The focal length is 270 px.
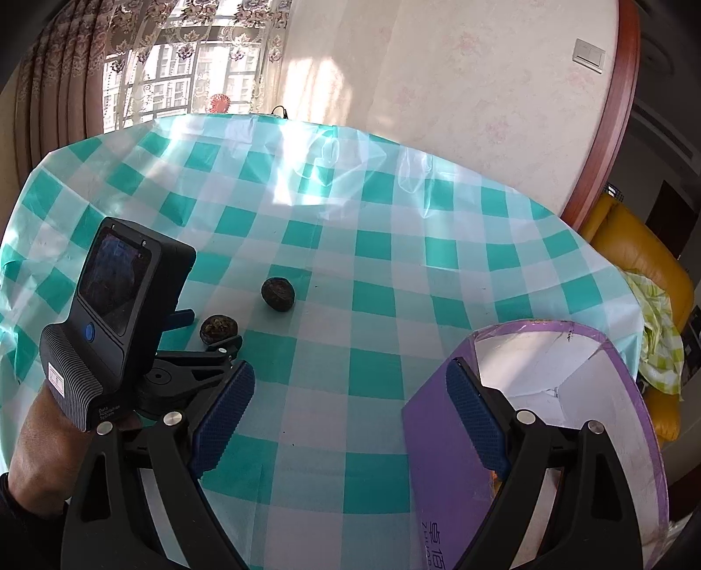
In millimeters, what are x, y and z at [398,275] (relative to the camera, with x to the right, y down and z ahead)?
(67, -23, 394)

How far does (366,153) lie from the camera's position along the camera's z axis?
425 millimetres

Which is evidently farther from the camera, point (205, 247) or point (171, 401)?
point (205, 247)

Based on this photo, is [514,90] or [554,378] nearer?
[554,378]

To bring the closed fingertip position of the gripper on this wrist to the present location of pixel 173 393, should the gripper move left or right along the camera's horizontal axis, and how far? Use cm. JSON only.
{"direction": "left", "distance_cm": 10.1}

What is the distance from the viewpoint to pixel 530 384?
26.4 centimetres

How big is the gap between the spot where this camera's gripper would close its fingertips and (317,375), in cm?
13.4

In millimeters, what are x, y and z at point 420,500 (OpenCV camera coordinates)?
(53, 164, 159)

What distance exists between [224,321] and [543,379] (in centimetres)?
37.4

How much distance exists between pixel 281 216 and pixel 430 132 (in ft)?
2.061

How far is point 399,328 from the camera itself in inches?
12.59

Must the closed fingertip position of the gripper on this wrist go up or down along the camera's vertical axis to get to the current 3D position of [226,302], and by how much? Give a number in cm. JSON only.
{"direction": "up", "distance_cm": 2.3}

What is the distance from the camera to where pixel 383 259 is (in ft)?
1.345

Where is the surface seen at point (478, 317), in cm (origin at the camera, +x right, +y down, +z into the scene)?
(18.7, 3.9, 36.8)

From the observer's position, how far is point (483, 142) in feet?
2.077

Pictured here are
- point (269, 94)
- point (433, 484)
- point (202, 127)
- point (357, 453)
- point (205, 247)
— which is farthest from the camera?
point (269, 94)

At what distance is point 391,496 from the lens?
0.174m

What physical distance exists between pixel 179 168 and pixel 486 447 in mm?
543

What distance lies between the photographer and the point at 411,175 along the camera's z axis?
440 millimetres

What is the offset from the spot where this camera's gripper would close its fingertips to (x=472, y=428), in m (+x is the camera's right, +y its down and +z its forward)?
(0.042, 0.013, -0.048)

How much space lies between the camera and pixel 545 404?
0.262 meters

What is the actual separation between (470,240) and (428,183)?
0.126m

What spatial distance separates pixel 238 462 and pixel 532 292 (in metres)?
0.424

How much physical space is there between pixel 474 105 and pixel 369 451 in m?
0.863

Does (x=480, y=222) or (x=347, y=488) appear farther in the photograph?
(x=480, y=222)

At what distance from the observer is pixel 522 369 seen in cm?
24.2

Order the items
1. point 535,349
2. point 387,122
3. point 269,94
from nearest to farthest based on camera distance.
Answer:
point 535,349 < point 387,122 < point 269,94
